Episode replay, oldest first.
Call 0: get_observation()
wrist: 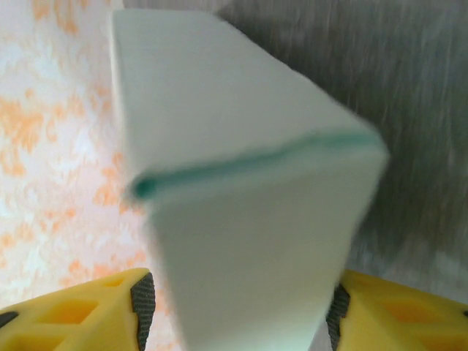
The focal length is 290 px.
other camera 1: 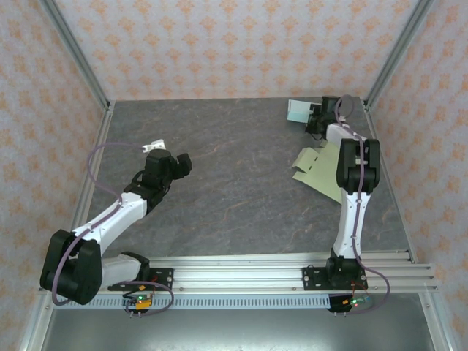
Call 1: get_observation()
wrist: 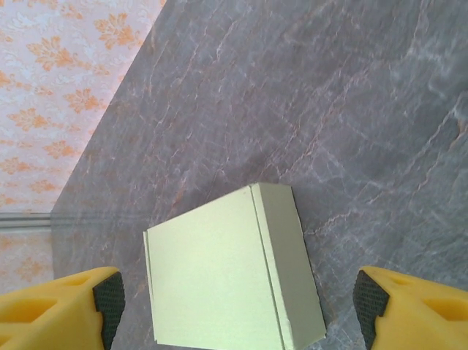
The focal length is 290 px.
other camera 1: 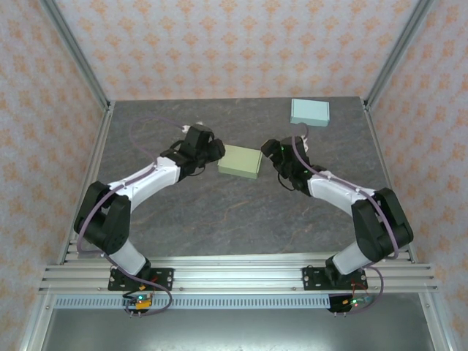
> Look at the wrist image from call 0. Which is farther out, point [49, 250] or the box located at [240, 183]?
point [49, 250]
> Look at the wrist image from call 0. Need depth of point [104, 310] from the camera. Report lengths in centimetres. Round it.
6
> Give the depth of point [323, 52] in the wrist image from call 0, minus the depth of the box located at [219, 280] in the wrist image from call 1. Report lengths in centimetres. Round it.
-11
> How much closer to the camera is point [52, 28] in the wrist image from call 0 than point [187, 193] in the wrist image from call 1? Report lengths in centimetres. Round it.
14
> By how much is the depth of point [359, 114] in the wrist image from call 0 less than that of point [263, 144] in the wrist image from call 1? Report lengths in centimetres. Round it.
15
